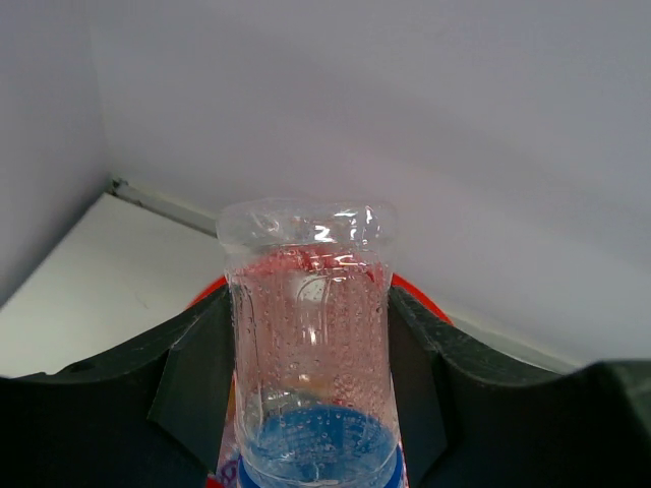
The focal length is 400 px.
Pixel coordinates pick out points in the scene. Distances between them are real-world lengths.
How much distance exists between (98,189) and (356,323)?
21.33 inches

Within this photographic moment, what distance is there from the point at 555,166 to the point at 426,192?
0.137m

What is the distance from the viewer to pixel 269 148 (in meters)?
0.481

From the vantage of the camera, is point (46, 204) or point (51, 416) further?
point (46, 204)

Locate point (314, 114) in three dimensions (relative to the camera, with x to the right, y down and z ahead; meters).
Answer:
(-0.015, -0.147, 0.433)

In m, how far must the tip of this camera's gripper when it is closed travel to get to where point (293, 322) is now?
0.014

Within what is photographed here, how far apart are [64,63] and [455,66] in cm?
39.5

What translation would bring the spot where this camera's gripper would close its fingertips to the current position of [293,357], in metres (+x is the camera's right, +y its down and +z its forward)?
(-0.007, 0.024, 0.000)

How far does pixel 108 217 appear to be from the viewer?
21.22 inches

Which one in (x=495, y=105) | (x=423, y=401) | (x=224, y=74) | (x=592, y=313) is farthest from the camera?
(x=592, y=313)

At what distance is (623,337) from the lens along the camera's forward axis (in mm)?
584

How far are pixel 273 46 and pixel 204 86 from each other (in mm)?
98

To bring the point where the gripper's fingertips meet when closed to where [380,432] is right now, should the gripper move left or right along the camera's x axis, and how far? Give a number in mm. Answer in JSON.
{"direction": "right", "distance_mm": 26}

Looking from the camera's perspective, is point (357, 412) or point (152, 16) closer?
point (357, 412)

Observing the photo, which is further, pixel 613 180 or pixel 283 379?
pixel 613 180

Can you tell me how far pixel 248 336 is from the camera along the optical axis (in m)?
0.145

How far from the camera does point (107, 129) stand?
51.5cm

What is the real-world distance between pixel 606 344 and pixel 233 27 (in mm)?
671

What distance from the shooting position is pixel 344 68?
38.8cm

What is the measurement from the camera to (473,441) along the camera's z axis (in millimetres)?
62

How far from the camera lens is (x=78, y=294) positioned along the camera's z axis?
470 mm

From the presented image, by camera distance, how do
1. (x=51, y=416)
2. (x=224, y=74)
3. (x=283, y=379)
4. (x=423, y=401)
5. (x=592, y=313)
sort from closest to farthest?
(x=51, y=416) < (x=423, y=401) < (x=283, y=379) < (x=224, y=74) < (x=592, y=313)

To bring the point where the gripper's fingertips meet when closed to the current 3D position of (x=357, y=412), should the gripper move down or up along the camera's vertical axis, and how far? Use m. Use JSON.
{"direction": "down", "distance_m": 0.045}

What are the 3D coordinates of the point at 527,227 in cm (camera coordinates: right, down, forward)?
(24.0, -2.7, 47.8)

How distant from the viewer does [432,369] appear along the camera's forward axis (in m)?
0.082

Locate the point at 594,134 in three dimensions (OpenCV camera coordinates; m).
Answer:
(0.256, -0.111, 0.379)

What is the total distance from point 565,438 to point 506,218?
476 mm
